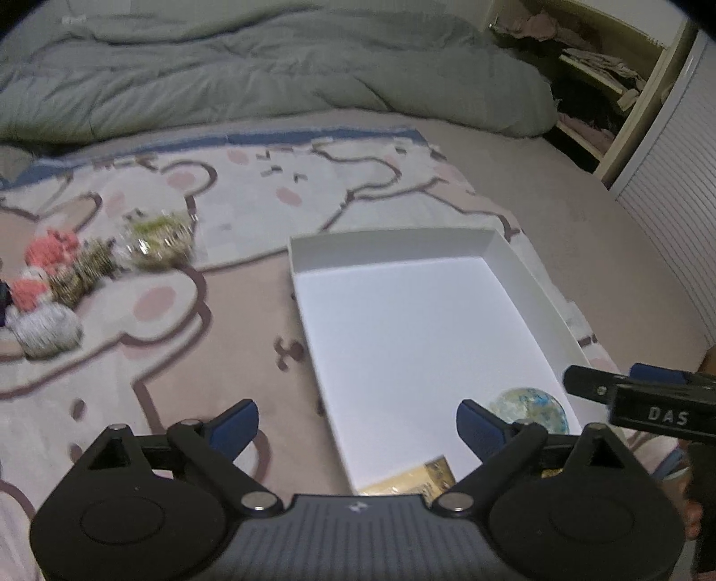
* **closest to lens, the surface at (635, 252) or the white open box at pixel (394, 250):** the white open box at pixel (394, 250)
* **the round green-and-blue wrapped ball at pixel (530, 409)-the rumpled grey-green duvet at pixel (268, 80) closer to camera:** the round green-and-blue wrapped ball
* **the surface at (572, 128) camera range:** 87 cm
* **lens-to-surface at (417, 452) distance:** 26 cm
